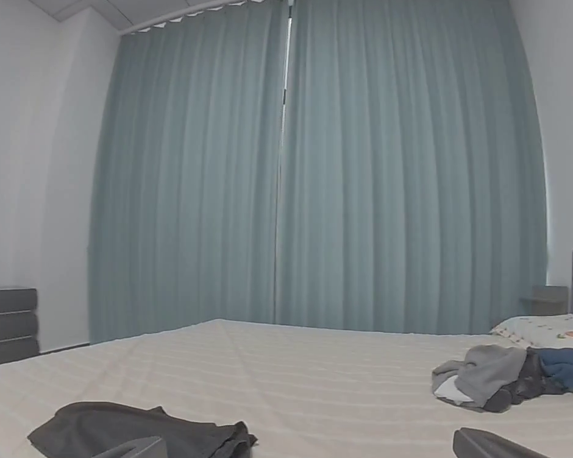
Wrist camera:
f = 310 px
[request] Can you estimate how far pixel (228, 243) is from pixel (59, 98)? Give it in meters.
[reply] 1.81m.
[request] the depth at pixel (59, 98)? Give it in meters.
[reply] 2.13m.
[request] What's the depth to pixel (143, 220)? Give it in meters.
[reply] 2.28m.
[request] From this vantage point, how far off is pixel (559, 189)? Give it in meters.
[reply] 1.48m.
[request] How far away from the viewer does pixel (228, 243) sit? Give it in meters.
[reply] 2.07m.
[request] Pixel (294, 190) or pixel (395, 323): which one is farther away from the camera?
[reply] Pixel (294, 190).
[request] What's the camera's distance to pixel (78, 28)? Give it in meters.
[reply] 2.24m.
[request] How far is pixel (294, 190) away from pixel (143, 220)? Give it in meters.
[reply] 1.16m.
